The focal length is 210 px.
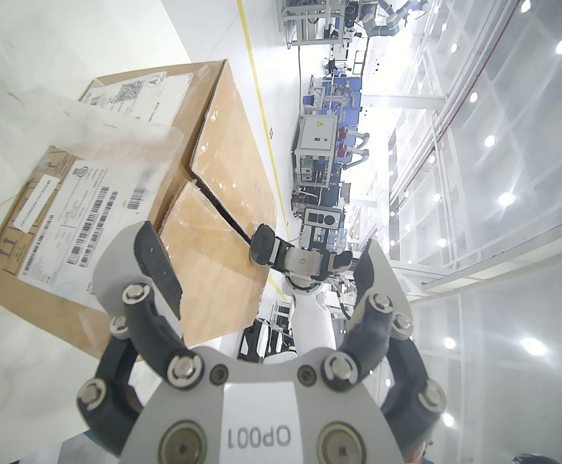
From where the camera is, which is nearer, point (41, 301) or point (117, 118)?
point (41, 301)

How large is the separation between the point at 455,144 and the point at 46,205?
7.582 metres

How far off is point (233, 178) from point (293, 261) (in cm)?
16.8

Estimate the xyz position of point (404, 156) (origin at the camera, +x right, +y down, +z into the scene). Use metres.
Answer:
(4.542, -2.383, 6.782)

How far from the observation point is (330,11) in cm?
241.8

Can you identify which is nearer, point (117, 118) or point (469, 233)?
point (117, 118)

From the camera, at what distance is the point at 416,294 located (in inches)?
276.29

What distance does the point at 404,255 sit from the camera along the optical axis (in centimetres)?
729.4

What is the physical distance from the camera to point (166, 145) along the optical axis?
0.150 meters

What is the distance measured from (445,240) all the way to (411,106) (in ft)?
13.679

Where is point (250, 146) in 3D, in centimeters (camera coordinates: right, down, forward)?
(-2.0, -10.2, 26.1)

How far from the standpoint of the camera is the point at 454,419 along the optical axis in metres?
4.201

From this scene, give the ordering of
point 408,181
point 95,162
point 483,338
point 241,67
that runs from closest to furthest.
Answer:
point 95,162, point 241,67, point 483,338, point 408,181

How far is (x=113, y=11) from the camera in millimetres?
218

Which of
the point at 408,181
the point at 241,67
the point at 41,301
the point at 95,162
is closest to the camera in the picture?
the point at 41,301

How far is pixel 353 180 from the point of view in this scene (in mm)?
7463

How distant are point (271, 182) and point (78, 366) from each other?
316.6cm

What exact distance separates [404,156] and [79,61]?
840.4 centimetres

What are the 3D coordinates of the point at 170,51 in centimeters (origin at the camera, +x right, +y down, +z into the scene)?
(-15.3, -28.1, 31.6)

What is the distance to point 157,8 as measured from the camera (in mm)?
275

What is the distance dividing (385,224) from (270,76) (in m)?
6.476

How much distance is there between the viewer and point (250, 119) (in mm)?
2178

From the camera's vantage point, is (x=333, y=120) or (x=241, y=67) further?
(x=333, y=120)
